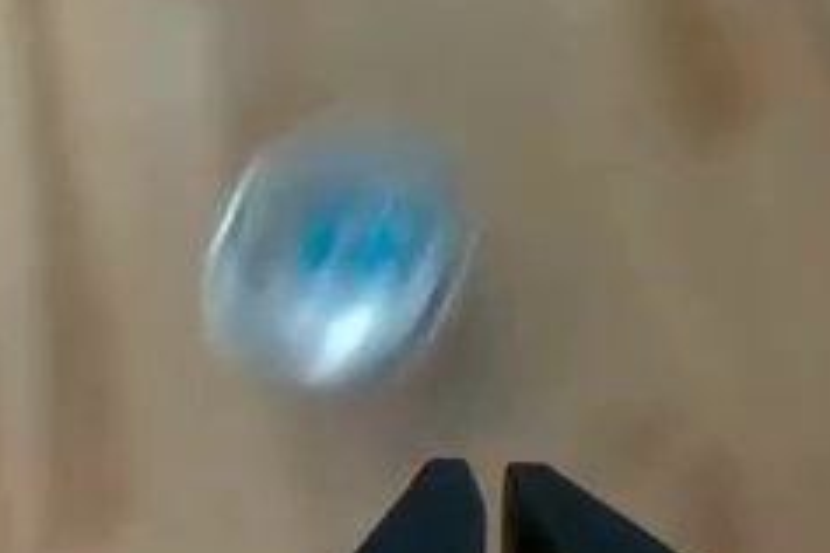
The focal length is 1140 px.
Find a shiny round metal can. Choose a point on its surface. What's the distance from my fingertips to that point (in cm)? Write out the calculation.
Where the fingertips would meet: pixel (515, 517), depth ≈ 10.9 cm
Shiny round metal can: pixel (344, 236), depth ≈ 22.2 cm
Forward = object depth − fingertip depth = 22.2 − 10.9 = 11.3 cm
Right of the fingertips ≈ -2.2 cm
Down from the fingertips ≈ -3.5 cm
Straight-line distance = √(forward² + right² + down²) = √(11.3² + (-2.2)² + (-3.5)²) = 12.0 cm
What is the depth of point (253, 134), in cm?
37.8
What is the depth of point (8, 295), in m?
0.37
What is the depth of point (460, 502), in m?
0.10
